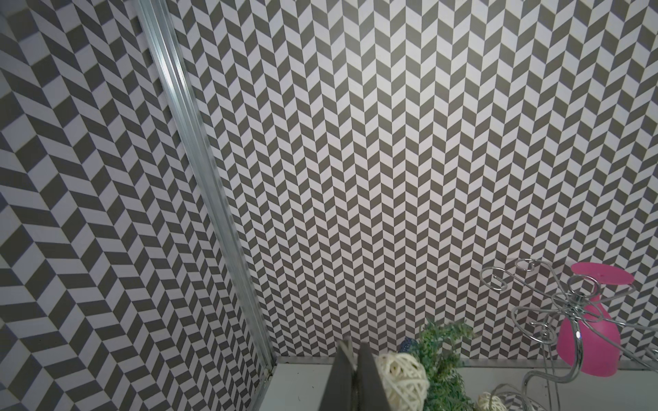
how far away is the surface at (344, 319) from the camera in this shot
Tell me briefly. It's 61.1 cm away.
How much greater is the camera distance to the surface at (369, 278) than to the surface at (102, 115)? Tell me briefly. It's 25.6 cm farther away.
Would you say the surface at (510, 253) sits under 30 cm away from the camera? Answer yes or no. No
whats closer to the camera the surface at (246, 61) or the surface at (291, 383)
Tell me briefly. Should be the surface at (246, 61).
